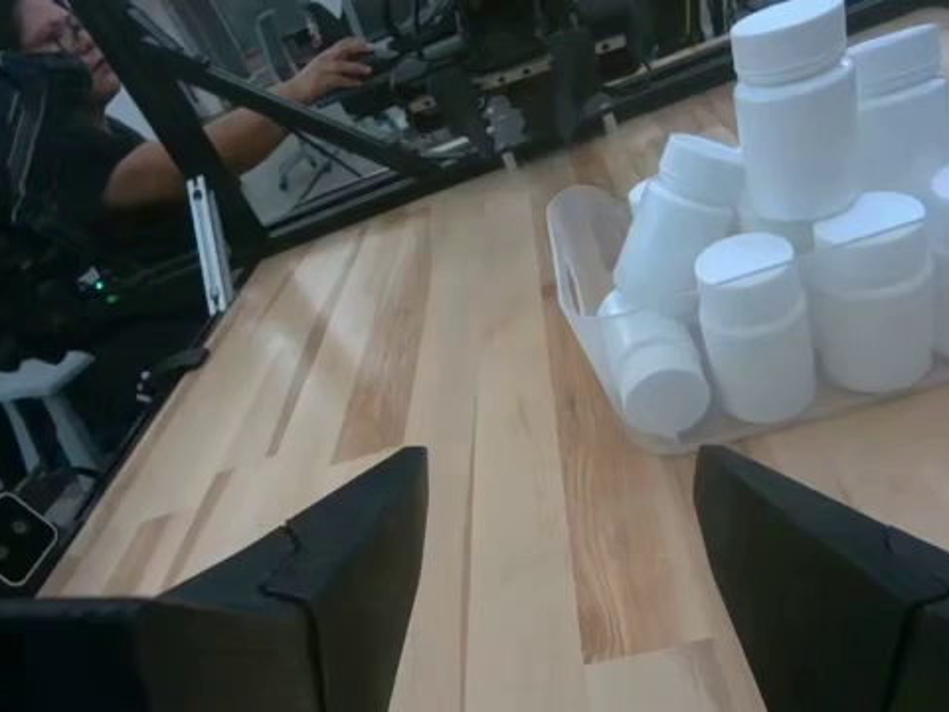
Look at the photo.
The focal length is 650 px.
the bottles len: 7.7 cm
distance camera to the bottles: 23.4 cm
